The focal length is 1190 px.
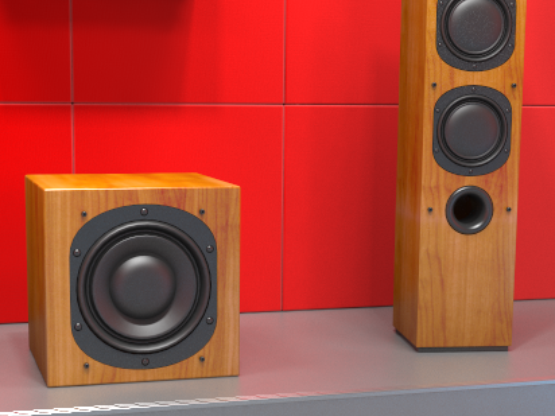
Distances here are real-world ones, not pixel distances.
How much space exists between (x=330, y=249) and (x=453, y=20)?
742 millimetres

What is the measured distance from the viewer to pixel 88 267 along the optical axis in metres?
2.13

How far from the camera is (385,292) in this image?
117 inches

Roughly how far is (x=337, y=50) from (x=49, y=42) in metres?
0.68

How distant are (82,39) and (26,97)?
0.60ft

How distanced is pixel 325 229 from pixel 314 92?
0.33 metres

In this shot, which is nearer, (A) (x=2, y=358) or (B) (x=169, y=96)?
(A) (x=2, y=358)

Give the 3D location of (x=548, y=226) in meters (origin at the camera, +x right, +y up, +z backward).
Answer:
(0.70, -0.05, -3.10)

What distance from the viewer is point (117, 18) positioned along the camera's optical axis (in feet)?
8.93

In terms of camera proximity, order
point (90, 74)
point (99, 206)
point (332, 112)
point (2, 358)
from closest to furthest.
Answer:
point (99, 206)
point (2, 358)
point (90, 74)
point (332, 112)

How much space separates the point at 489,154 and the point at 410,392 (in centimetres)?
56

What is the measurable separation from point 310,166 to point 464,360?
0.70m

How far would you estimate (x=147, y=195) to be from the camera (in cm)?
216

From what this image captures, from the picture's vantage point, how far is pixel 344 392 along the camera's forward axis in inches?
83.5

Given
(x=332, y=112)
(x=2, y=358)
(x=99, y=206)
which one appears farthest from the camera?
(x=332, y=112)

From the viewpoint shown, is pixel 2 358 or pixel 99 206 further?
pixel 2 358

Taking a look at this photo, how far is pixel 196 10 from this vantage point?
9.09 feet

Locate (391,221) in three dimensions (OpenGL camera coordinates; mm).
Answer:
(282, -34, -2966)

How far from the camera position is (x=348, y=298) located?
2.95m

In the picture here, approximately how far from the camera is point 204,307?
2.20 metres

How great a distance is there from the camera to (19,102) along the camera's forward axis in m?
2.68

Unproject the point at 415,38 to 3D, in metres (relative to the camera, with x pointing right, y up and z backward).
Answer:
(0.28, 0.35, -2.48)
